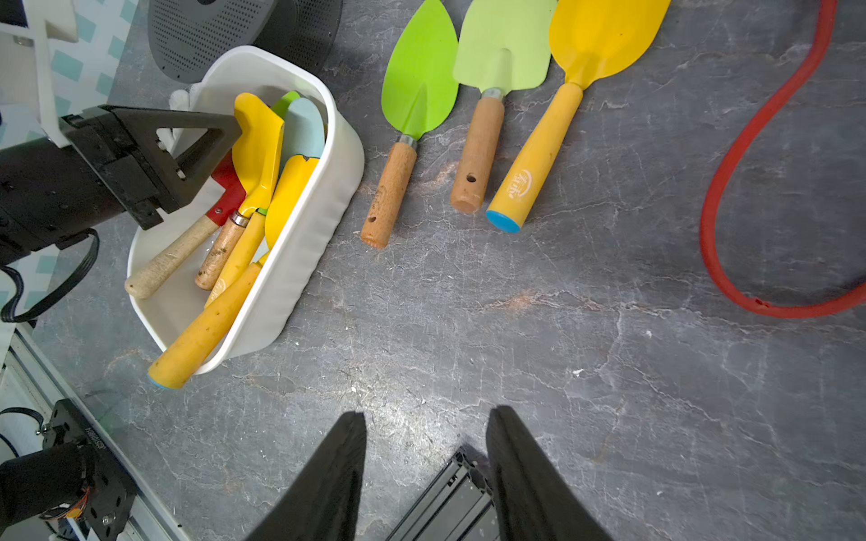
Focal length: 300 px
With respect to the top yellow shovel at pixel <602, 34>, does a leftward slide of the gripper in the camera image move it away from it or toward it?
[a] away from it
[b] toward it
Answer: [a]
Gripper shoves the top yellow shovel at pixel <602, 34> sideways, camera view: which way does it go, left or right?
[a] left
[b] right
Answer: [b]
